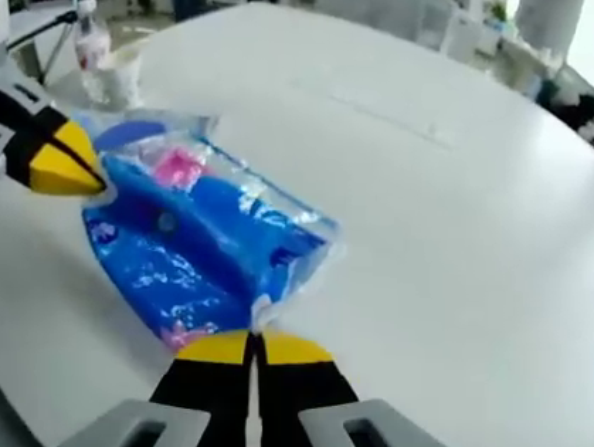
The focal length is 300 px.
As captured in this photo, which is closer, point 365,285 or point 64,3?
point 365,285

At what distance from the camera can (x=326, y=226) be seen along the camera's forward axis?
163mm

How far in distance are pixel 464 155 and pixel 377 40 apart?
1.711 feet

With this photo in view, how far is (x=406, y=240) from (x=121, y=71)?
40.7 centimetres

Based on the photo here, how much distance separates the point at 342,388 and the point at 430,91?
0.636 m

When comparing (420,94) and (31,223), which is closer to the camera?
(31,223)

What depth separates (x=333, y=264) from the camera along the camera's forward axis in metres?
0.271

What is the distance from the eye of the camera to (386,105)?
47.2 centimetres

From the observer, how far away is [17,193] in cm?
25.1

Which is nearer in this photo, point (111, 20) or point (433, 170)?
point (433, 170)

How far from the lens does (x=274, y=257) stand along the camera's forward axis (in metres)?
0.146

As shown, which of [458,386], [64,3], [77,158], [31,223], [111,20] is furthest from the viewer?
[111,20]

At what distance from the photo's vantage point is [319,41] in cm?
64.5

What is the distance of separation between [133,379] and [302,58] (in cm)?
60.7

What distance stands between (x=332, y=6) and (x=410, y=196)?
108.3 cm

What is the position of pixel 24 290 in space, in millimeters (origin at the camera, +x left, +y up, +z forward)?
(251, -72, 192)

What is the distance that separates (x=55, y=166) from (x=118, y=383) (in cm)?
16.3

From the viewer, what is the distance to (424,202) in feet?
1.110

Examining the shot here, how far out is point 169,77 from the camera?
45.2cm

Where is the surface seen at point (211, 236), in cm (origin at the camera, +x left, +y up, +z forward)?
(4.2, -0.7, 14.7)

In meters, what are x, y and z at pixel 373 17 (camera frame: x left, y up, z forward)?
(-0.346, 0.811, 0.983)

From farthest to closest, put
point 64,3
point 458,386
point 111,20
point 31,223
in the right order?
1. point 111,20
2. point 64,3
3. point 31,223
4. point 458,386

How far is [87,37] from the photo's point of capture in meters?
0.296
